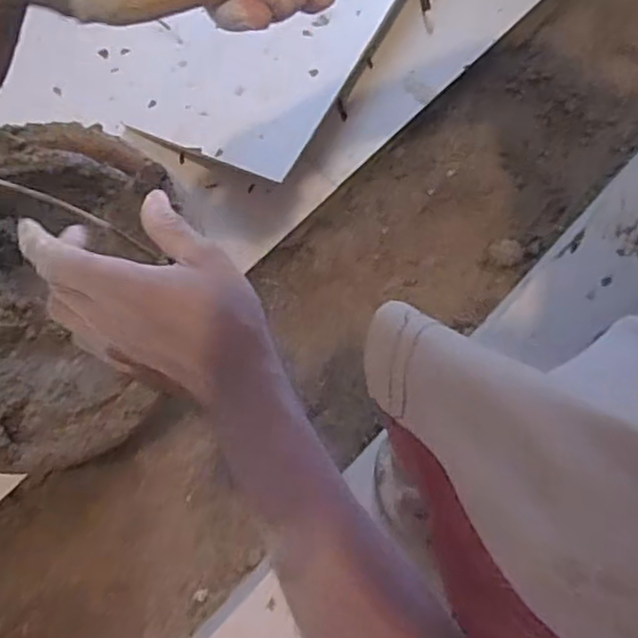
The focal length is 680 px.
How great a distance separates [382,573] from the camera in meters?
0.348

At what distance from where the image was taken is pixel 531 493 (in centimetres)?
19.4

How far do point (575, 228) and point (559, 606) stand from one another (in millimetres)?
562

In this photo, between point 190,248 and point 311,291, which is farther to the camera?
point 311,291

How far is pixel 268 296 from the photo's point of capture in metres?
0.717

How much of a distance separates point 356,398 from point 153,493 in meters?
0.217

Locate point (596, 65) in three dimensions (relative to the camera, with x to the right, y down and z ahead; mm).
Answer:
(343, -320, 823)

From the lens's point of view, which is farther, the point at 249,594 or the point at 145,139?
the point at 145,139

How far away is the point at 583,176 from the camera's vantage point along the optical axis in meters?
0.790

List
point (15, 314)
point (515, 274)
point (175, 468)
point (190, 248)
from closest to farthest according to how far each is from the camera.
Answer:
1. point (190, 248)
2. point (15, 314)
3. point (175, 468)
4. point (515, 274)

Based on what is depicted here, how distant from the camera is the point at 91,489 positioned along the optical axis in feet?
2.158

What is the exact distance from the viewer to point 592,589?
0.601ft

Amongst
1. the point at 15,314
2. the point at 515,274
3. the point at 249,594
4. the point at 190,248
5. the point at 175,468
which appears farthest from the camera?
the point at 515,274

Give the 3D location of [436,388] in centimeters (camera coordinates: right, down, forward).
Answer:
(3.5, 1.9, 21.5)

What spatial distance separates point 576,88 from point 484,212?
205mm

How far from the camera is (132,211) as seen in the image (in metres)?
0.539

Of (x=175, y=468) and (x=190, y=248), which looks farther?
(x=175, y=468)

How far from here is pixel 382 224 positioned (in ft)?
2.488

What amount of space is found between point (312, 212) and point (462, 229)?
178mm

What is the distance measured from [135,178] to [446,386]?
390mm

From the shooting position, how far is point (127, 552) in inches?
25.89

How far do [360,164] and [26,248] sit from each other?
45.2 centimetres

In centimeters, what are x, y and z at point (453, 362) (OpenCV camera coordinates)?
(4.0, 1.1, 21.0)
